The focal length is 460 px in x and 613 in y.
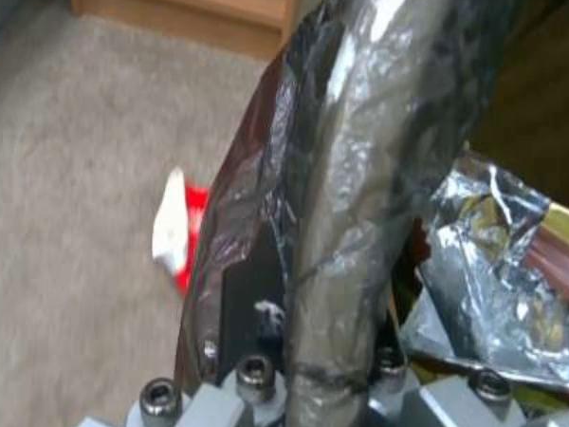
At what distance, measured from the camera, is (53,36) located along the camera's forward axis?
2.403 feet

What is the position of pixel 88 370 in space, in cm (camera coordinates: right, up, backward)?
(-18.4, -11.0, -40.5)

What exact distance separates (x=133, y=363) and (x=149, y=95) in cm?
36.8

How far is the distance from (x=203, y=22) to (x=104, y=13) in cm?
17.7

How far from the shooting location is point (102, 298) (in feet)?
1.50

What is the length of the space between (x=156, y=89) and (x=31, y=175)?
0.23 m

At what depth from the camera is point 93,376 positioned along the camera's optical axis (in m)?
0.40

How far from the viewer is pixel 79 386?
1.289ft

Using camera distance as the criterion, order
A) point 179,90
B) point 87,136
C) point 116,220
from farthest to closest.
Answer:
point 179,90, point 87,136, point 116,220

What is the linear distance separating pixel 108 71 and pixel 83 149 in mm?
153

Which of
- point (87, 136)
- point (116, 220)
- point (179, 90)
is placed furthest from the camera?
point (179, 90)

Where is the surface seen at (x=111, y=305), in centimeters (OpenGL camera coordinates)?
(-17.9, -7.1, -45.4)

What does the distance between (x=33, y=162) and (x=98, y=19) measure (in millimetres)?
313

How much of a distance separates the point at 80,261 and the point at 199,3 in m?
0.43

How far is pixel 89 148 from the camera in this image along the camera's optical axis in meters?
0.59

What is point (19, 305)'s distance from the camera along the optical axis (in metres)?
0.43

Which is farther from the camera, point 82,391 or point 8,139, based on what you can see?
point 8,139

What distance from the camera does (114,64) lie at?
72.1cm

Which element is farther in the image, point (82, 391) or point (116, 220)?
point (116, 220)

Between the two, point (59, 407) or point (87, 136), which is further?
point (87, 136)

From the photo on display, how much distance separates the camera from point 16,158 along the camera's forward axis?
0.55 metres

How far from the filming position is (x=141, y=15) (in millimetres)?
787

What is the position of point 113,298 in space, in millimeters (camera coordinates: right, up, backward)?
(-179, -66, -459)
